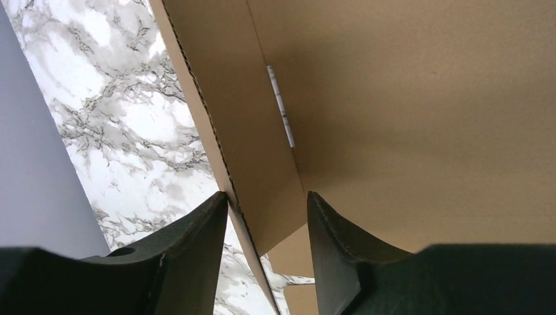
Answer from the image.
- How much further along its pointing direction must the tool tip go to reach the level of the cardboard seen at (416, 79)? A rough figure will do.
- 5 cm
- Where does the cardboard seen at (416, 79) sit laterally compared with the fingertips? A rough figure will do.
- right 8 cm
